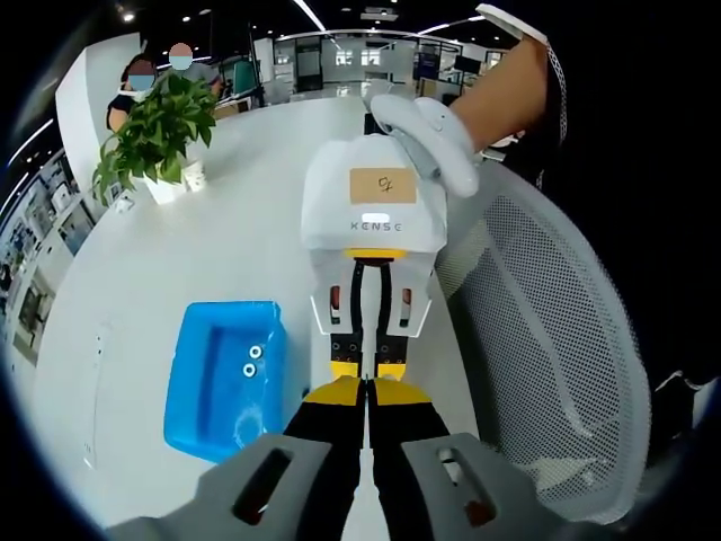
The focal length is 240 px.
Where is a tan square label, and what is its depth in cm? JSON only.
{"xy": [374, 185], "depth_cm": 8.5}
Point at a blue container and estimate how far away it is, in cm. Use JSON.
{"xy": [223, 402], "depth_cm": 19.6}
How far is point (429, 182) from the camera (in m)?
0.096
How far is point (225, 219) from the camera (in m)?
0.400
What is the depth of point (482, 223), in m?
0.289
